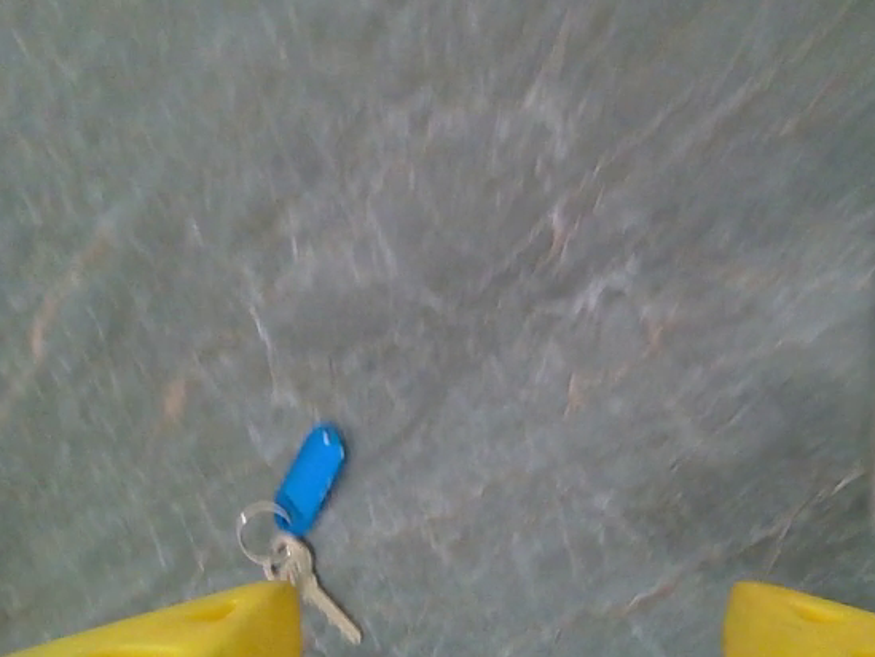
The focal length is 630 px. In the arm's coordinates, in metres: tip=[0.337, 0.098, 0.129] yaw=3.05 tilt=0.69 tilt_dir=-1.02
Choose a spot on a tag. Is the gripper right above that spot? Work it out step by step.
Tag: pixel (309, 472)
Where the gripper would land: (669, 517)
Gap right in the picture ≈ -0.138 m
Gap up in the picture ≈ 0.009 m
Picture right, in the arm's axes = (cos(yaw), sin(yaw)) = (cos(3.05), sin(3.05)) = (-0.996, 0.091)
Picture up, in the arm's axes = (-sin(yaw), cos(yaw)) = (-0.091, -0.996)
Move = gap right × picture right + gap up × picture up = -0.138 × (-0.996, 0.091) + 0.009 × (-0.091, -0.996) = (0.137, -0.022) m
Goal = tip + move = (0.337, 0.098) + (0.137, -0.022) = (0.474, 0.076) m
Length of the move = √(0.137² + (-0.022)²) = 0.139 m
Lined up (within 0.02 m)? 0.139 ≥ 0.02, so no
